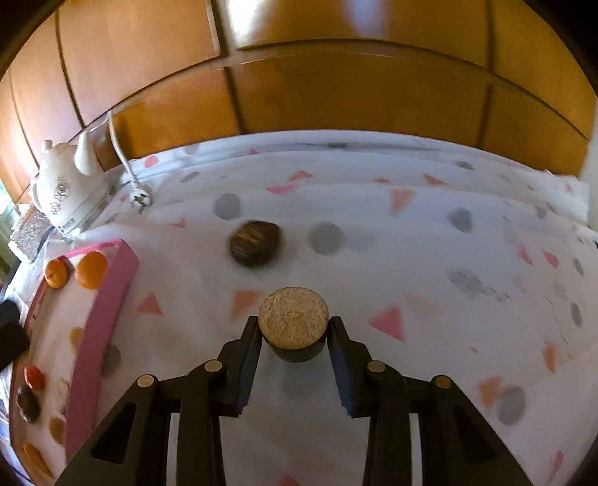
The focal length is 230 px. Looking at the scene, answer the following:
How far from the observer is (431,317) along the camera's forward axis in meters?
0.137

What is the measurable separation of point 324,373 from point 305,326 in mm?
48

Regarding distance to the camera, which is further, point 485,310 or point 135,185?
point 135,185

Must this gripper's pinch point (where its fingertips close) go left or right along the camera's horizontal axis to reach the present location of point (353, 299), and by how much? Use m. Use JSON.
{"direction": "right", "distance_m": 0.041}

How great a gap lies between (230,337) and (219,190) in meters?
0.181

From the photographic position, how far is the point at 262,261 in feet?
0.585

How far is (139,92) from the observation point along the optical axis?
0.248 meters

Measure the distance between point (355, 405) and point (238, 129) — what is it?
371 millimetres

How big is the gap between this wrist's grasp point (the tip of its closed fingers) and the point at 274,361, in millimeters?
29

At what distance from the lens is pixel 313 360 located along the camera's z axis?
13.1 centimetres

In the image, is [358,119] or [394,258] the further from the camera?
[358,119]

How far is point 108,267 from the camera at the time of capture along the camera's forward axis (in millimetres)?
153

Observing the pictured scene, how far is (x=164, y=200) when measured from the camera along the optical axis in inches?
10.55

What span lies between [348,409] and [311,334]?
0.125 ft

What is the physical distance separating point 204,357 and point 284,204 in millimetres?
144

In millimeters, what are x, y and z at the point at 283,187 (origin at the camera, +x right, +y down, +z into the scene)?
(-8, -67, 204)

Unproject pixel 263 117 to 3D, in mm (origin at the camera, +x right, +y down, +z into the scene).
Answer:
(-45, -214, 295)

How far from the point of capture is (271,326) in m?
0.099

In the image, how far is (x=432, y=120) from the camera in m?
0.246

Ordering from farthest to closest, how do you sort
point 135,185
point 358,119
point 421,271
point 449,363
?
point 358,119, point 135,185, point 421,271, point 449,363

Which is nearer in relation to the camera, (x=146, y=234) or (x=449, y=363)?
(x=449, y=363)

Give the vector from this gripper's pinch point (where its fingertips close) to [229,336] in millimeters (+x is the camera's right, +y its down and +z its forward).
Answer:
(-44, 15, 16)

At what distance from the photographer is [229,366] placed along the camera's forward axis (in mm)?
76

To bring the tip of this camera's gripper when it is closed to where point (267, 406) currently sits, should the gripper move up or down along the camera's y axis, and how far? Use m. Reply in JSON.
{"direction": "down", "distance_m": 0.048}

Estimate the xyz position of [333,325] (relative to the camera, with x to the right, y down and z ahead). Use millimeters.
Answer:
(19, 30, 104)

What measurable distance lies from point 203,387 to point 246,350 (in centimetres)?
2.6

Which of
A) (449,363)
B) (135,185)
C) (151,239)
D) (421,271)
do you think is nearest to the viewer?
(449,363)
